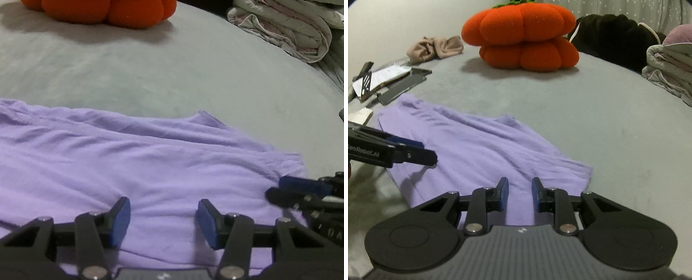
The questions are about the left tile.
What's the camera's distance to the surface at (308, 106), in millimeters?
around 480 mm

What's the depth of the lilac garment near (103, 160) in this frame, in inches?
around 6.7 in

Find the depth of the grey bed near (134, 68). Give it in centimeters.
around 30.7 cm

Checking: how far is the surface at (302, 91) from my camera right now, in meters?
around 0.554 m

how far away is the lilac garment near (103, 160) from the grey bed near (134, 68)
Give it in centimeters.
around 17.6 cm

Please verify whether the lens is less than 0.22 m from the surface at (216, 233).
yes

